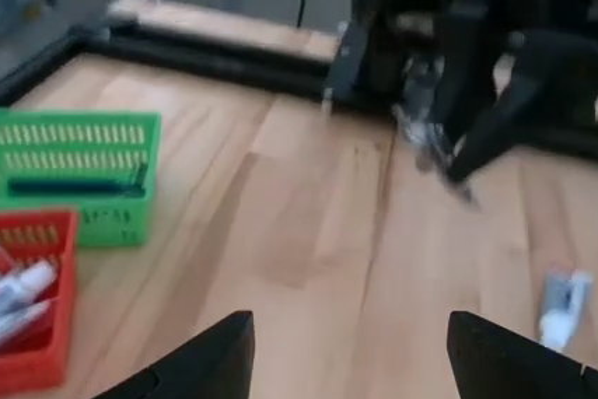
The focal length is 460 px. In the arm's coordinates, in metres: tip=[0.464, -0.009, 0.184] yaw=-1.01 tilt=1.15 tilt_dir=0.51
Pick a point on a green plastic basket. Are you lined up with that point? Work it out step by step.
Green plastic basket: at (80, 146)
Going straight down, the gripper lands: below the image
Offset right in the image ~ -0.197 m
Offset up in the image ~ 0.278 m
Image right, in the arm's axes = (cos(yaw), sin(yaw)) = (cos(-1.01), sin(-1.01)) = (0.532, -0.847)
Image up, in the arm's axes = (-sin(yaw), cos(yaw)) = (0.847, 0.532)
Move = offset right * image right + offset up * image up = -0.197 * (0.532, -0.847) + 0.278 * (0.847, 0.532) = (0.131, 0.315) m
Goal = tip + move = (0.464, -0.009) + (0.131, 0.315) = (0.595, 0.306) m
Distance to move = sqrt(0.131**2 + 0.315**2) = 0.341 m
Lined up (within 0.02 m)? 0.341 >= 0.02, so no
